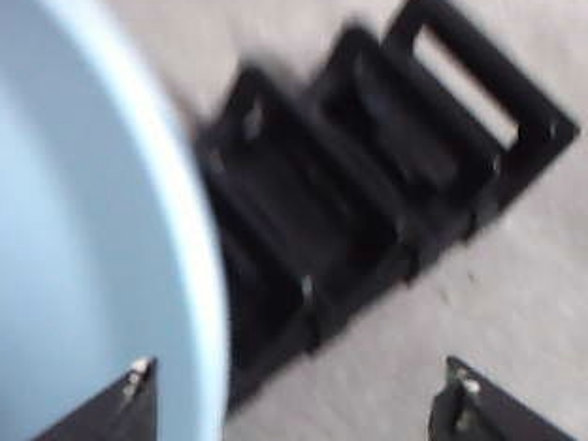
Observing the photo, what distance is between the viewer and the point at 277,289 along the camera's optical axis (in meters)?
0.358

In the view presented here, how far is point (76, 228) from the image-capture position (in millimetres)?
232

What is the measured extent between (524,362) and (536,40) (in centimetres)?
27.5

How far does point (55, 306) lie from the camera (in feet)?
0.824

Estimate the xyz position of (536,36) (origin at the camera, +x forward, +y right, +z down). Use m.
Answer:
(0.620, 0.176, -0.134)

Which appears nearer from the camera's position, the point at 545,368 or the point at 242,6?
the point at 545,368

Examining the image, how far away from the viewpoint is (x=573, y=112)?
0.583 metres

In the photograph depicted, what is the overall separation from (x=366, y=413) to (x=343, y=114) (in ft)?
0.537

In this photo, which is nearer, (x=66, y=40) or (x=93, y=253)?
(x=66, y=40)

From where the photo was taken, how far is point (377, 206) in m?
0.403

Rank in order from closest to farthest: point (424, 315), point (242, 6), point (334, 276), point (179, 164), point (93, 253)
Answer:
1. point (179, 164)
2. point (93, 253)
3. point (334, 276)
4. point (424, 315)
5. point (242, 6)

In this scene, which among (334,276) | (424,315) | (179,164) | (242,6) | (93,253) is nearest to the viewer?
(179,164)

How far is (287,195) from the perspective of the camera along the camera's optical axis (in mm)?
418

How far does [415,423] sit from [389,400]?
1.6cm

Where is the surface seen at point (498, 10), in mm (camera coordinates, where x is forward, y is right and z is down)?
(624, 149, -154)

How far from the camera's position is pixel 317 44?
536 millimetres

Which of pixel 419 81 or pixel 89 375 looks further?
pixel 419 81

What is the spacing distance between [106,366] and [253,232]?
0.134 m

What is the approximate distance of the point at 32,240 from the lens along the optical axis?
24.9cm

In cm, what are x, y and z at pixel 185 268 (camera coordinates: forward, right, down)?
(18.9, -2.4, 1.1)

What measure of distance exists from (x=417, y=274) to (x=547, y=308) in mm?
86

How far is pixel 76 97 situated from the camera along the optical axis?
0.202 m

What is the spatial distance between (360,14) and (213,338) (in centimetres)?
41.8
